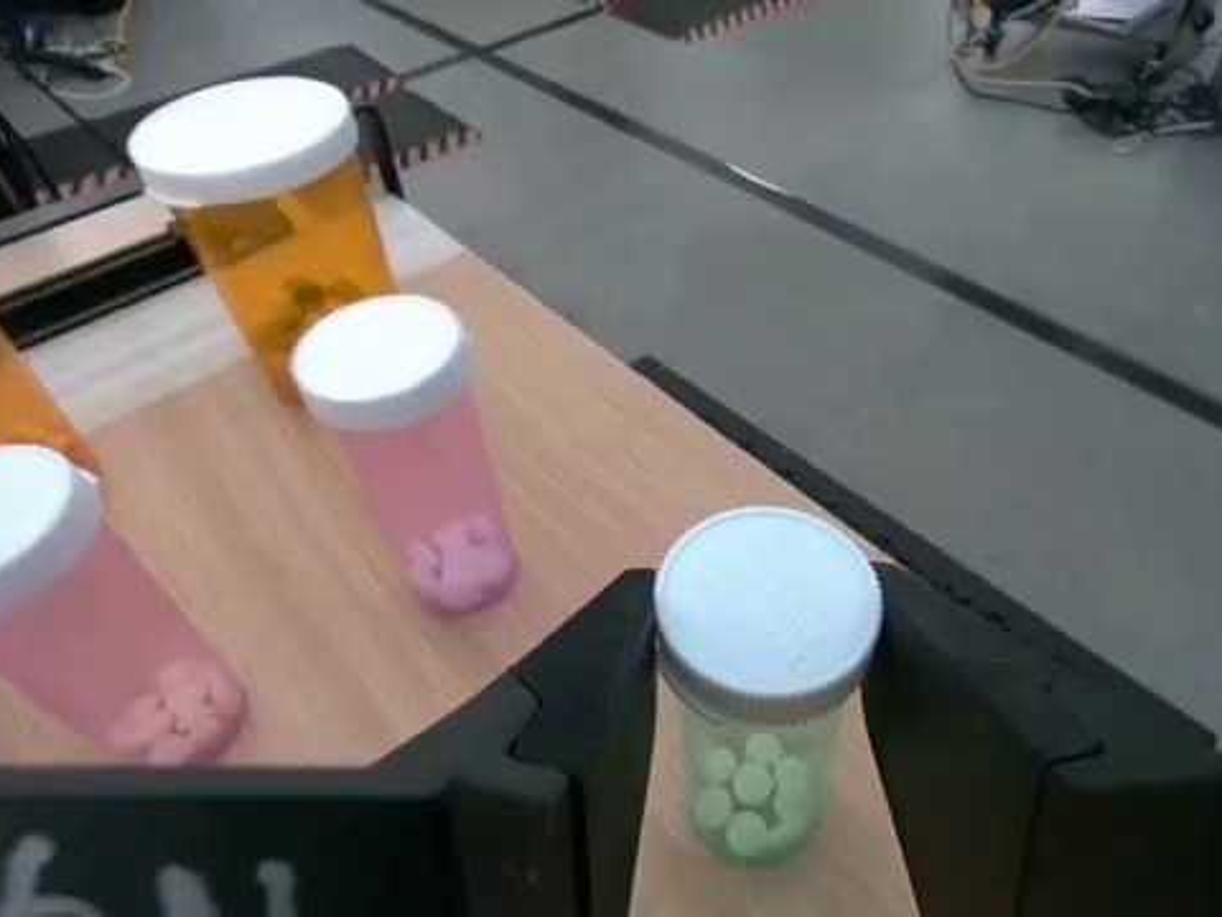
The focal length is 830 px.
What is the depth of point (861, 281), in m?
1.914
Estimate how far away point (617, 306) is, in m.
1.878
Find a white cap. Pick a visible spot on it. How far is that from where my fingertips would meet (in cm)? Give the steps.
Where the fingertips would meet: at (755, 604), depth ≈ 10.9 cm
White cap: at (248, 138), depth ≈ 16.8 cm
Ahead = object depth - fingertip depth = 16.8 - 10.9 = 5.9 cm
Right of the fingertips ≈ -9.9 cm
Down from the fingertips ≈ -8.5 cm
Straight-line distance = √(ahead² + right² + down²) = √(5.9² + (-9.9)² + (-8.5)²) = 14.3 cm
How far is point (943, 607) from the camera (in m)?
0.091
